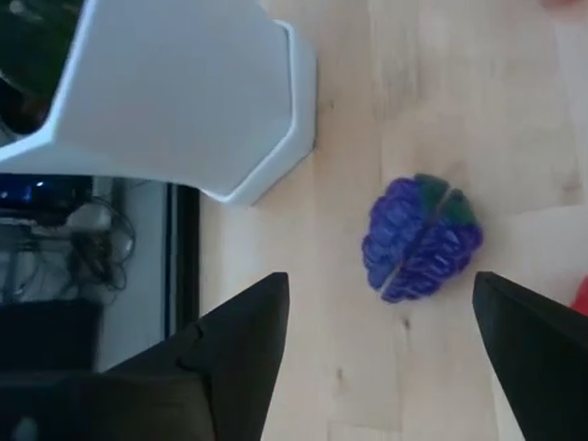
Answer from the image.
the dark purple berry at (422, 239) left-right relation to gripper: right
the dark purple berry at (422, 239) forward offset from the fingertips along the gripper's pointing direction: 2.0 inches
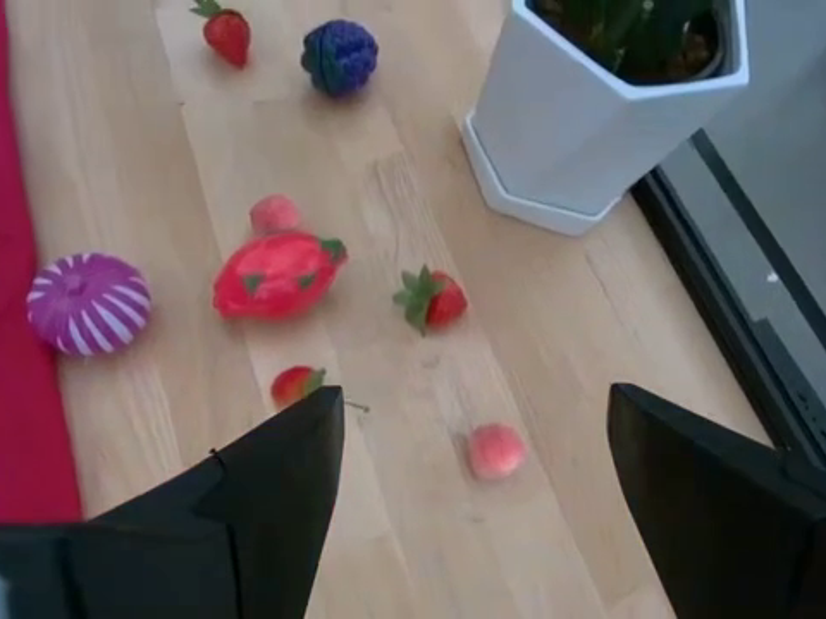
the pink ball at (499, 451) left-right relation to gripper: right
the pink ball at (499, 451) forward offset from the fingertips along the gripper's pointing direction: 6.4 inches
